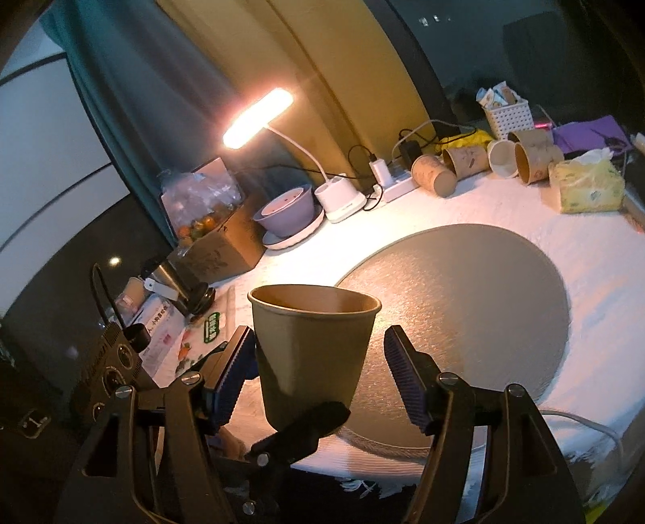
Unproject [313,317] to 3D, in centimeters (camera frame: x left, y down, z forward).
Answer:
(0.2, 2.1, 9.7)

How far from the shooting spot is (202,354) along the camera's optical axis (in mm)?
398

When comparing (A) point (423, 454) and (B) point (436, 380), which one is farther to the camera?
(A) point (423, 454)

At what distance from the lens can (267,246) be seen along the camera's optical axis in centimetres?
59.0

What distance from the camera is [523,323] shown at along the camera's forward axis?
6.46 inches

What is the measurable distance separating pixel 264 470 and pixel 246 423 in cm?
19.4

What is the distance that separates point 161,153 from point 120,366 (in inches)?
29.46

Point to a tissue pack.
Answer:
(588, 186)

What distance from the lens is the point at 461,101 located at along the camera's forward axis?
44.5 cm

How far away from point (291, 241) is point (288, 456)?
49.4cm

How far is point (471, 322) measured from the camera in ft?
0.666

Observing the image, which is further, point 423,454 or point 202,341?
point 202,341

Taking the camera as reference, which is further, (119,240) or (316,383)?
(119,240)

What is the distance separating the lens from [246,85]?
1.433 feet

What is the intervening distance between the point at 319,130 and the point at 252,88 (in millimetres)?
188

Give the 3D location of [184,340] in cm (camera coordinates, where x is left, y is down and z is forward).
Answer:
(29.9, 17.0, 47.1)

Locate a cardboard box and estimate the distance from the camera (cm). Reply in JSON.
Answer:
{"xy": [218, 246], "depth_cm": 54.9}

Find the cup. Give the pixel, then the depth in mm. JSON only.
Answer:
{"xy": [311, 351], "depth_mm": 100}

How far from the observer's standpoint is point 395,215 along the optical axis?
457 millimetres

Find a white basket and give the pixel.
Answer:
[510,116]

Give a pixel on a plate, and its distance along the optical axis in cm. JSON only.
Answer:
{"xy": [296, 238], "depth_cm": 55.5}

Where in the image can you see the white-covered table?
[604,302]

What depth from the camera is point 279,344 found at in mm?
103
